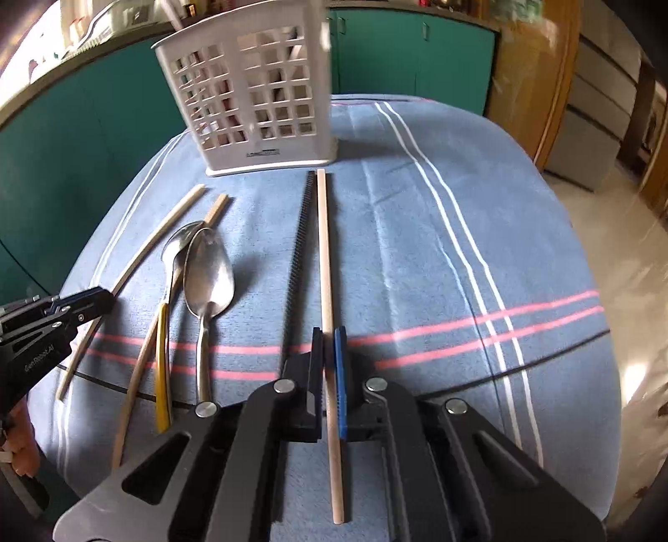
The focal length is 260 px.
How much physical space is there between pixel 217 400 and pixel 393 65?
1.517m

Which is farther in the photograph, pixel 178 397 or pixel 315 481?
pixel 178 397

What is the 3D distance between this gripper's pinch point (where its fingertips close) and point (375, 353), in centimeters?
2.3

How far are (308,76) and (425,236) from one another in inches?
5.87

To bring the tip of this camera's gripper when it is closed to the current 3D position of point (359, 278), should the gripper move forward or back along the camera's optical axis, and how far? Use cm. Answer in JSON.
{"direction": "forward", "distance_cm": 2.3}

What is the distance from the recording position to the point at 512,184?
198 millimetres

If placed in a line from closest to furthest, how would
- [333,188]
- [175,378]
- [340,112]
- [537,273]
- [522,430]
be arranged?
[522,430], [175,378], [537,273], [333,188], [340,112]

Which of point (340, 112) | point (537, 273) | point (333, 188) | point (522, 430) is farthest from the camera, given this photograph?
point (340, 112)

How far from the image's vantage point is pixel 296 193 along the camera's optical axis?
0.203m

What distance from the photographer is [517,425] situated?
0.089 metres

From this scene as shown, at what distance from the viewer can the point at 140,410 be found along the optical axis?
4.12 inches

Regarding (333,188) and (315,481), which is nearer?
(315,481)

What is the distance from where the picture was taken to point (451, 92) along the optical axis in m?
1.053

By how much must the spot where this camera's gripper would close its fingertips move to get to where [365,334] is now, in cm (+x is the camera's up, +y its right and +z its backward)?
(0.3, 1.7, -0.2)

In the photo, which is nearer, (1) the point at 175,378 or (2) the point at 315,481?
(2) the point at 315,481

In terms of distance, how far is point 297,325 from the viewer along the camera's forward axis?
0.137 m

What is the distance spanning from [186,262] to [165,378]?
0.237ft

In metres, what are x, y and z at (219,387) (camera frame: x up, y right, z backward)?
(-0.062, -0.059, -0.117)

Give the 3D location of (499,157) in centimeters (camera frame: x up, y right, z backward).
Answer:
(12.9, 19.2, -22.5)

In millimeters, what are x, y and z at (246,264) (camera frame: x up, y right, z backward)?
(4, -55, -164)

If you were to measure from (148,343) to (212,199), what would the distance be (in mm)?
139

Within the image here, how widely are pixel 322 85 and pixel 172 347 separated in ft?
0.702

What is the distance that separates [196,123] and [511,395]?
12.27 inches

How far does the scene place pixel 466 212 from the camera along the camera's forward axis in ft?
0.588

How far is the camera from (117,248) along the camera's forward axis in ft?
0.607

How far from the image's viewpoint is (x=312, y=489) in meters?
0.085

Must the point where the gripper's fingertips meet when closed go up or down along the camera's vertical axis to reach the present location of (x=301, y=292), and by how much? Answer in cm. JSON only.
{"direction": "up", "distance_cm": 2.4}
